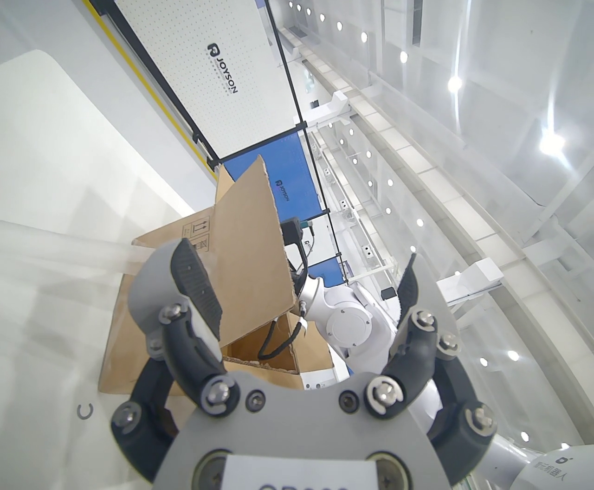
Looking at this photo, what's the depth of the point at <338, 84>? 6.97 metres.
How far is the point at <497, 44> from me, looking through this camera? 3.10 metres.
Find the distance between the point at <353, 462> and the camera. 0.05 metres.
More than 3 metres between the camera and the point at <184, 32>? No.
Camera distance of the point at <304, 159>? 2.73 metres.
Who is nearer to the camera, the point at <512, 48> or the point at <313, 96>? The point at <512, 48>.
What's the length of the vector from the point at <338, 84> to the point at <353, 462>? 8.74 metres.
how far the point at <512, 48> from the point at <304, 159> 3.75 metres.
